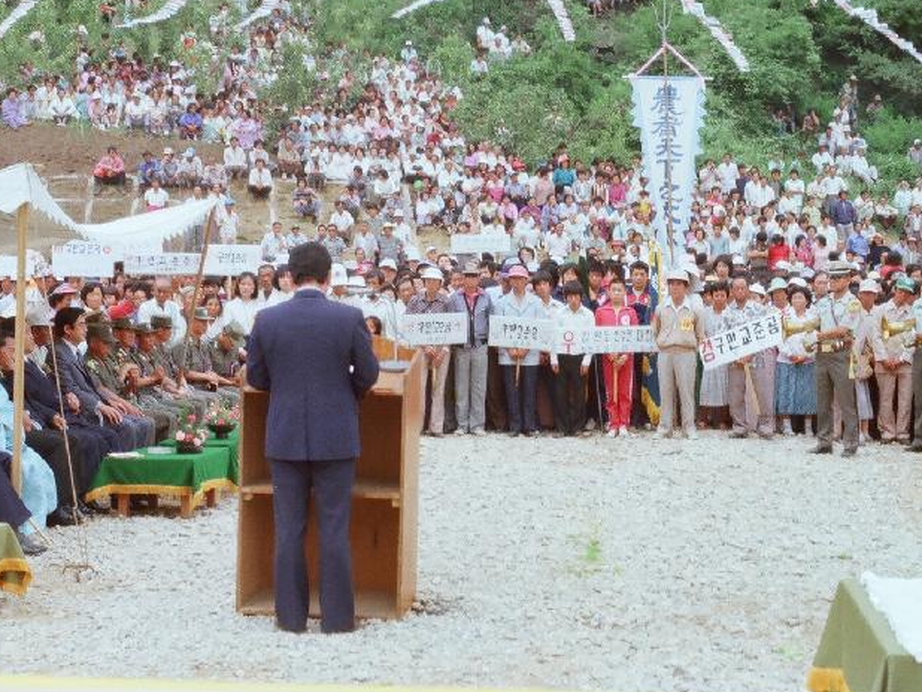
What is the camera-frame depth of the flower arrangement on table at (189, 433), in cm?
1089.1
